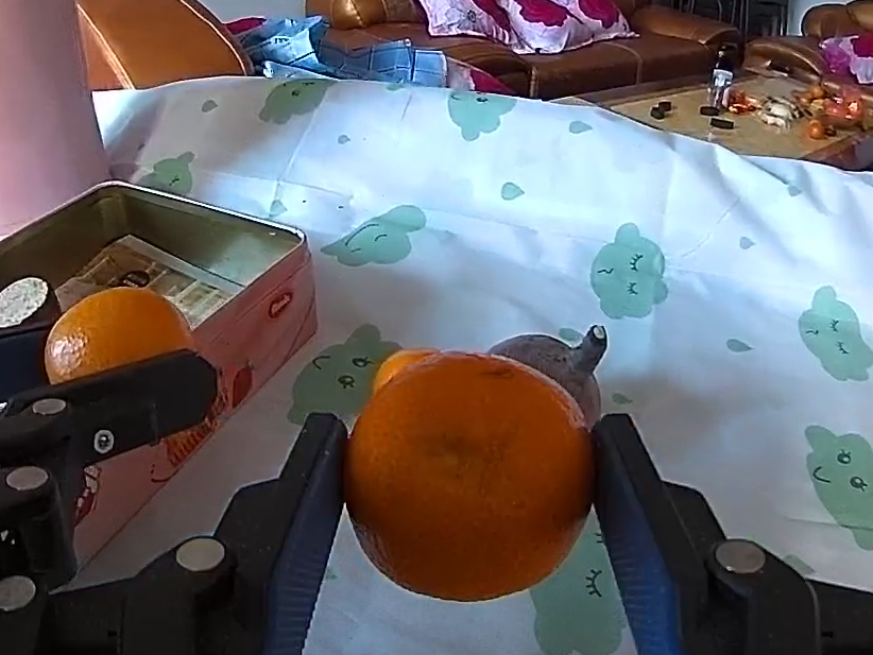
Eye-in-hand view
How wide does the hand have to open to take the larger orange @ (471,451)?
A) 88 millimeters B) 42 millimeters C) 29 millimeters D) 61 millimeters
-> B
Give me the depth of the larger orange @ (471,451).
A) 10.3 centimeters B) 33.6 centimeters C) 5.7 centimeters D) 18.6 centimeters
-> A
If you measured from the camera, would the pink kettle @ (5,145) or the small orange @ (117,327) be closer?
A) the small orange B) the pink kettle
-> A
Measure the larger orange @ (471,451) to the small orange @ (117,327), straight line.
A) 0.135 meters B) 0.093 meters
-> B
